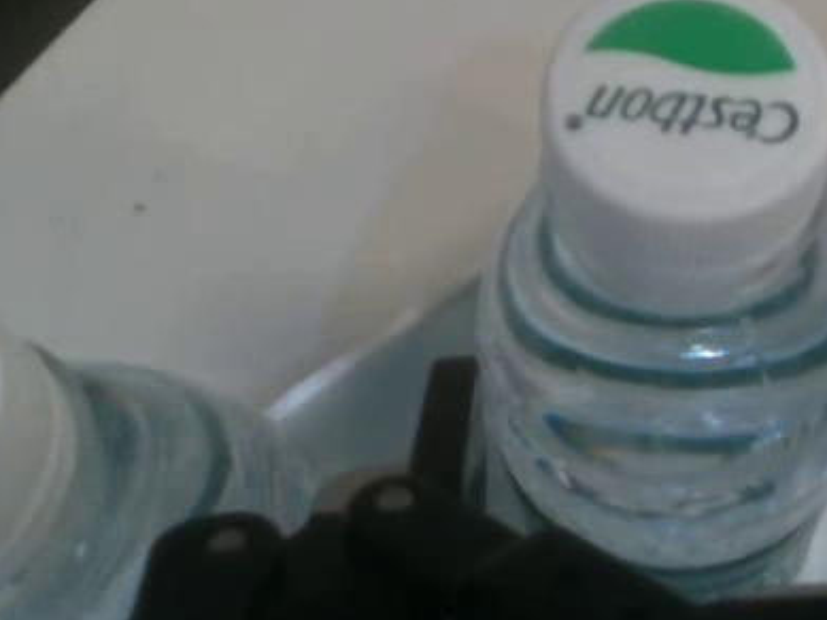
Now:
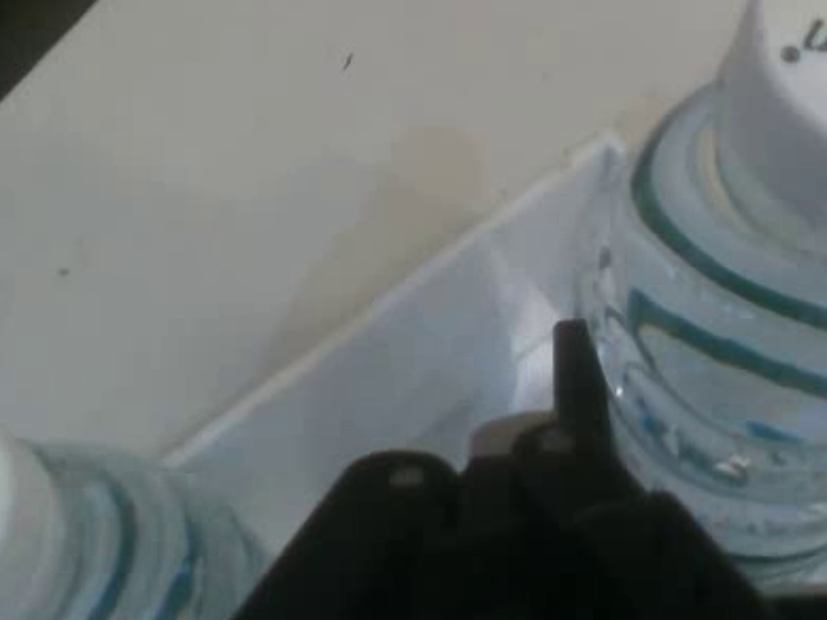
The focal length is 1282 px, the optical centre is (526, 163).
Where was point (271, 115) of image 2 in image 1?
[365, 43]
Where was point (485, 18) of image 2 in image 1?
out of view
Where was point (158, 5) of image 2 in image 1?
out of view
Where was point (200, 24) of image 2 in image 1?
out of view
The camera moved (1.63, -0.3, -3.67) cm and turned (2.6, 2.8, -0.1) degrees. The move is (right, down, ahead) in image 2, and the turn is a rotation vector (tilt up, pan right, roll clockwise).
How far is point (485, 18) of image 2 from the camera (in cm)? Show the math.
Match in image 1: out of view, so can't triangulate
Depth by eye ≈ 43.8 cm
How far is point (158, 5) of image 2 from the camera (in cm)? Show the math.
Match in image 1: out of view, so can't triangulate
Depth by eye ≈ 44.9 cm
